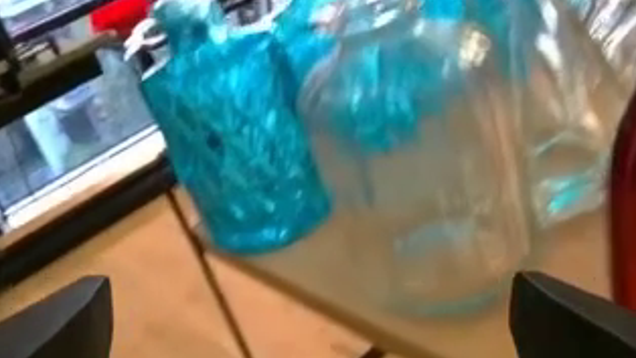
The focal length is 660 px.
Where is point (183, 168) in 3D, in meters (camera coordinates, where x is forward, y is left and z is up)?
(0.277, 0.058, 0.004)

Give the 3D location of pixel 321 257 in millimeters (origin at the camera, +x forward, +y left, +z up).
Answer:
(262, -1, -31)

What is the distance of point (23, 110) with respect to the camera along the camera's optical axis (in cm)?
109.1

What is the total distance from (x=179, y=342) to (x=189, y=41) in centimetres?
31.1

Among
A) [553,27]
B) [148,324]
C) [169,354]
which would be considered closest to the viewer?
[553,27]

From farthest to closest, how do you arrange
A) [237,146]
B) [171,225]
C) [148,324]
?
[171,225], [148,324], [237,146]

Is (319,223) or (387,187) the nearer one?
(387,187)

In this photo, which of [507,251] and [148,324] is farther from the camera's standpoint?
[148,324]

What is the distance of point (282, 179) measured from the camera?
274 millimetres

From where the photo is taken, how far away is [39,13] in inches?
140.11

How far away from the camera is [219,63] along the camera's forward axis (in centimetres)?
25.7

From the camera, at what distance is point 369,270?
0.713 feet

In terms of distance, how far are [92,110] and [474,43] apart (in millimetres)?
3783

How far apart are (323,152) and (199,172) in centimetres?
8.7

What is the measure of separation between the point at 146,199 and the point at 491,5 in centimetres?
61.7

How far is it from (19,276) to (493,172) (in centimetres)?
64.3

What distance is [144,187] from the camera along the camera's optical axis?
0.790 metres

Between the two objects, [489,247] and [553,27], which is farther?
[553,27]

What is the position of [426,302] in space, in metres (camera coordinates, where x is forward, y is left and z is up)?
(0.211, -0.033, -0.039)

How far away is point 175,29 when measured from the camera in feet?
0.842

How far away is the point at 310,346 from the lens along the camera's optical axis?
1.467ft

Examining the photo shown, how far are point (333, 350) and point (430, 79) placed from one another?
28.9cm

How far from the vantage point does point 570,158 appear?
0.246m
